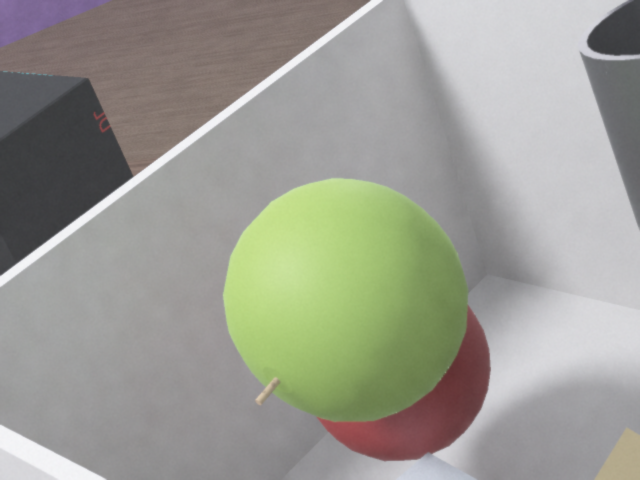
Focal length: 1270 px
(1) Range to the surface at (435, 321)? Use a full sentence.
Solution: From the viewpoint of this photo, the surface at (435, 321) is 40.2 cm away.
(2) Which is the more distant of the surface at (81, 325) and the surface at (329, 447)? Use a full sentence.
Solution: Between the surface at (81, 325) and the surface at (329, 447), the one lying at greater depth is the surface at (329, 447).
(3) what depth is the surface at (564, 269) at
Use a full sentence.
Solution: From the viewpoint of this photo, the surface at (564, 269) is 62.7 cm away.
